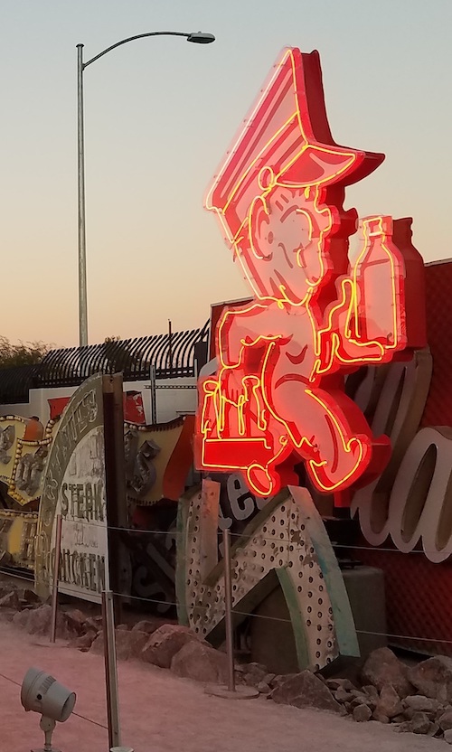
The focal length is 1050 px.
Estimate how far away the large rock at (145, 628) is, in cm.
1133.6
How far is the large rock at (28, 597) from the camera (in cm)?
1406.2
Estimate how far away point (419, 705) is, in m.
7.961
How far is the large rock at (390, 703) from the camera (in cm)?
795.7
